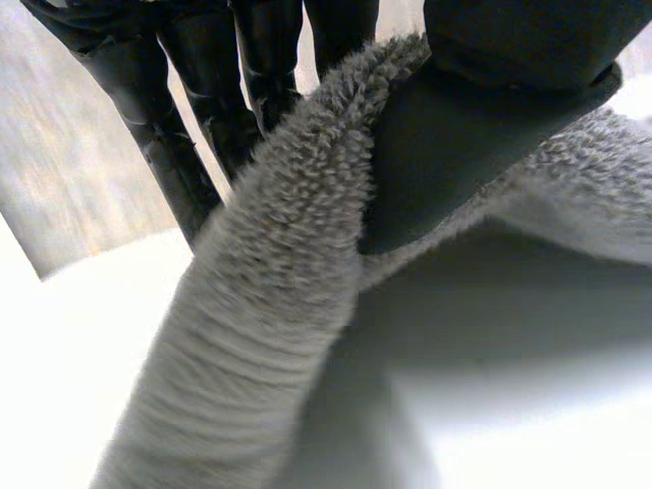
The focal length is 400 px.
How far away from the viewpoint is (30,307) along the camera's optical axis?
0.508m

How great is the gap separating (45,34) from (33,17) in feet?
0.070

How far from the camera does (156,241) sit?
0.621m

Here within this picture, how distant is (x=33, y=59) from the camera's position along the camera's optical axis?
53.7 cm

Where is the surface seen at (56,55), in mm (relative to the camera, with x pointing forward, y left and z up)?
(542, 370, 263)

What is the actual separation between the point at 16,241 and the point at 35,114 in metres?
0.186

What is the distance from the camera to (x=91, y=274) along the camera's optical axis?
0.562 meters

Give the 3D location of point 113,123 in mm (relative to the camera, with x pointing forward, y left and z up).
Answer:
(584, 314, 183)

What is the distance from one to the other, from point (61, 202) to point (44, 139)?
92 mm

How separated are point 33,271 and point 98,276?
13.8cm

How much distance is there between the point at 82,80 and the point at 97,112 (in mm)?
44

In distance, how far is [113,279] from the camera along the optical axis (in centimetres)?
51.9

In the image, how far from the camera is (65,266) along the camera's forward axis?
62.5 cm

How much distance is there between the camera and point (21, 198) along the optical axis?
583mm

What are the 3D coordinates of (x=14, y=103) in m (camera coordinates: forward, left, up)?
(0.547, 0.431, 0.200)

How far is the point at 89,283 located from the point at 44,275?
0.485 ft

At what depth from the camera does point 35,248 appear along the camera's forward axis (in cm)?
60.7

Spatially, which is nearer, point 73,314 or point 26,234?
point 73,314

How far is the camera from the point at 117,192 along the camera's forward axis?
0.614 meters
